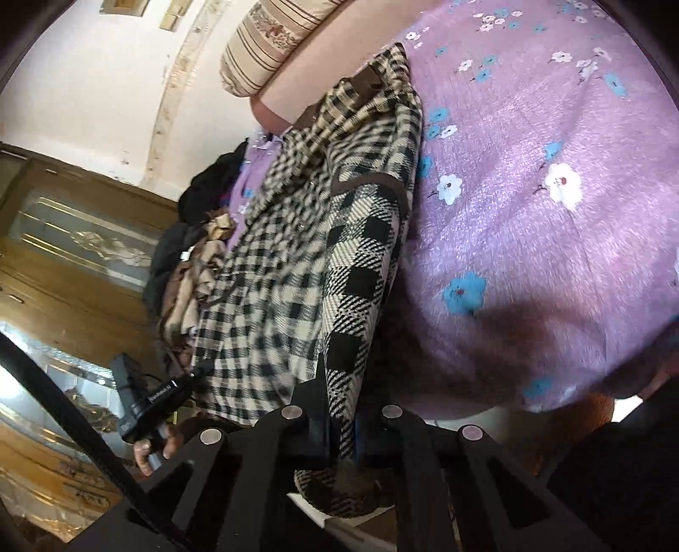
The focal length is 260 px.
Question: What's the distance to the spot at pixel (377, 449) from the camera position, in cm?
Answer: 6.6

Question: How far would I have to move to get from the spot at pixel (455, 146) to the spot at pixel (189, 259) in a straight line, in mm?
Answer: 690

